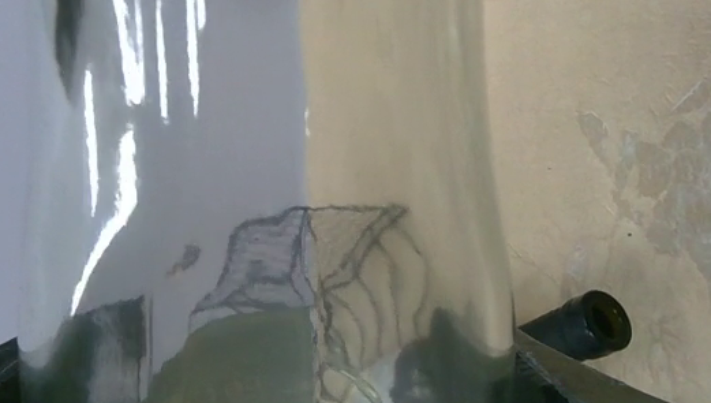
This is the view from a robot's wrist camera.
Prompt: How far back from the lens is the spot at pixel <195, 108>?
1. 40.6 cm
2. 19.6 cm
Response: 2. 19.6 cm

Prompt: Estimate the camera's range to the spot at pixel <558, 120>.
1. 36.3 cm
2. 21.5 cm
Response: 1. 36.3 cm

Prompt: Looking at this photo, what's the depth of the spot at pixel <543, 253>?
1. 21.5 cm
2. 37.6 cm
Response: 2. 37.6 cm

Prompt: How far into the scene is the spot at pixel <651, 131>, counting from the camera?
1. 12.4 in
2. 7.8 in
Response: 1. 12.4 in

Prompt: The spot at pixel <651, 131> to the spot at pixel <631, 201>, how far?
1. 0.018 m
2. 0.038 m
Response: 2. 0.038 m

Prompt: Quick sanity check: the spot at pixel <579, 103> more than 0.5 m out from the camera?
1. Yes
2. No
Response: 2. No

